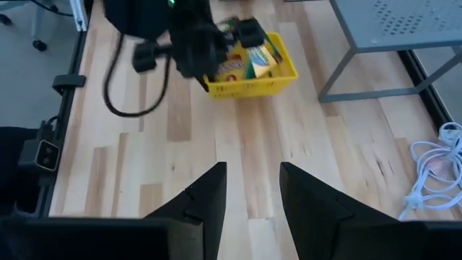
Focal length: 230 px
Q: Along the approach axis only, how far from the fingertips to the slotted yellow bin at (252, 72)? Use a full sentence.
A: For the fingertips to be even with the slotted yellow bin at (252, 72), the arm must advance 31.3 centimeters.
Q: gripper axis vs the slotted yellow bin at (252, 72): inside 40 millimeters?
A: Yes.
